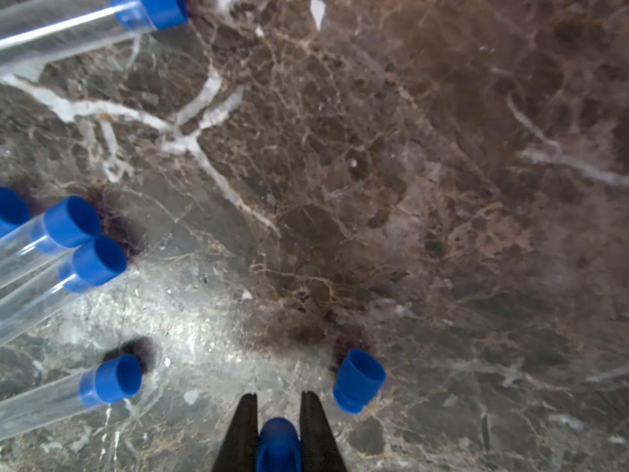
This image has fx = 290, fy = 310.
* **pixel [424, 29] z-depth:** 0.10 metres
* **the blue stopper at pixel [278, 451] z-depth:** 0.08 metres
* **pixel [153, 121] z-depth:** 0.10 metres
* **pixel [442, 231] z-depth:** 0.12 metres
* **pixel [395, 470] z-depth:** 0.13 metres
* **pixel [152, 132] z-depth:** 0.10 metres
